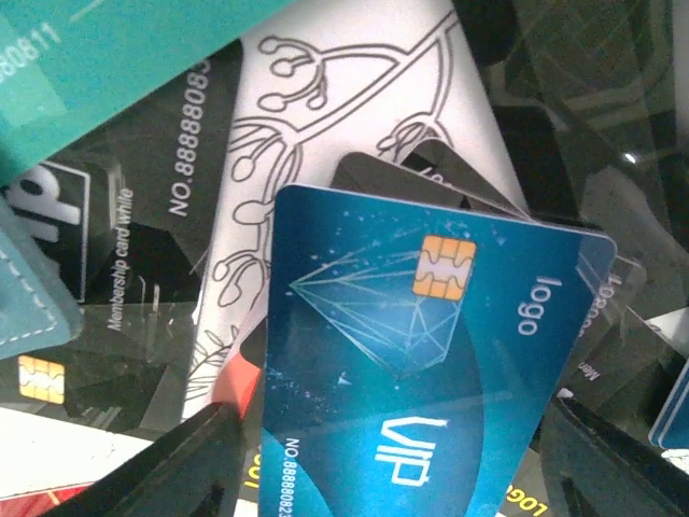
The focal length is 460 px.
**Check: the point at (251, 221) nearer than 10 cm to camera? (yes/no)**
yes

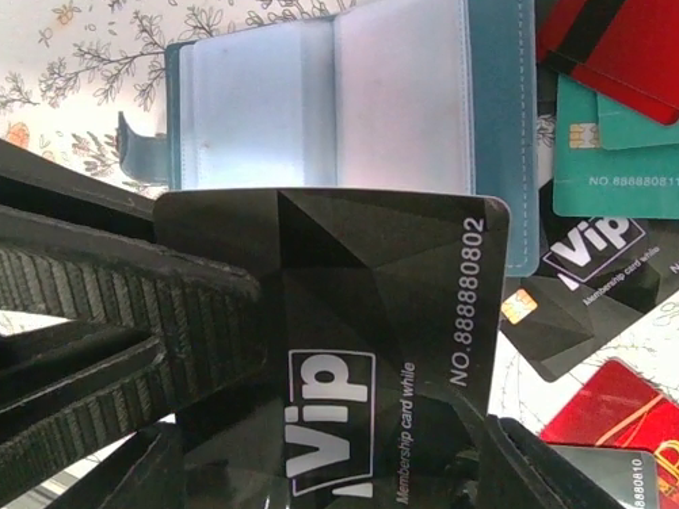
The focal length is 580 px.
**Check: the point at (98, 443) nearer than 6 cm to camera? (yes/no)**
no

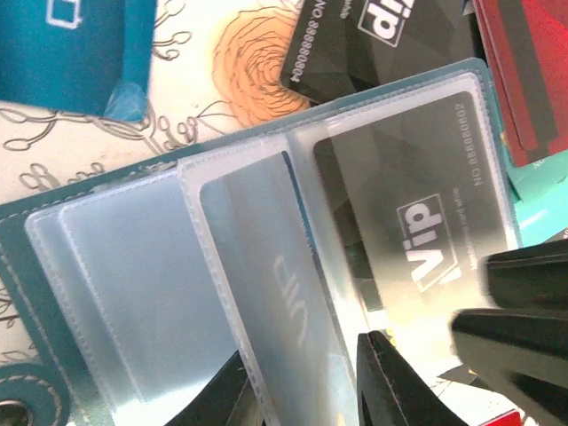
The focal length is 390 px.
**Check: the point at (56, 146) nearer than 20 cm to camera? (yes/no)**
yes

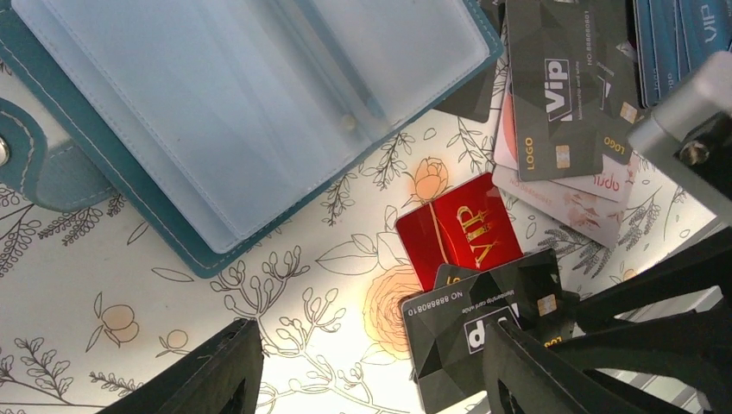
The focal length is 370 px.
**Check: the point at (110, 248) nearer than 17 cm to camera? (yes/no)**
yes

